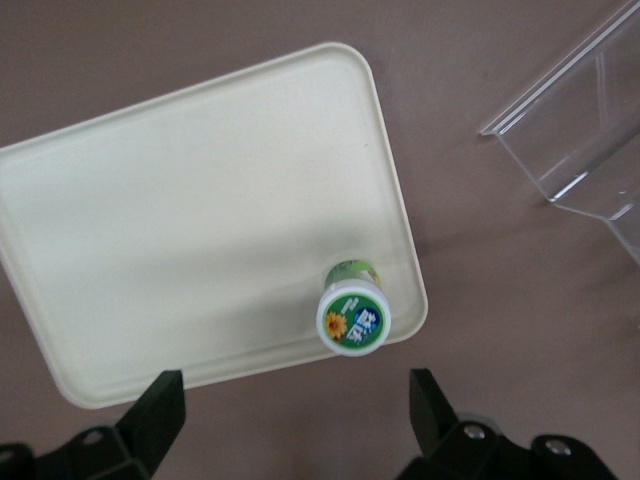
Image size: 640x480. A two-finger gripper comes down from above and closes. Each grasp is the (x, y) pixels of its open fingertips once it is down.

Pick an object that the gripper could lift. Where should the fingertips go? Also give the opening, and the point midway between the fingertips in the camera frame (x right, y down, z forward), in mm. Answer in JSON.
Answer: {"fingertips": [[305, 307], [400, 306]], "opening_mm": 76, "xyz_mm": [23, 53, 310]}

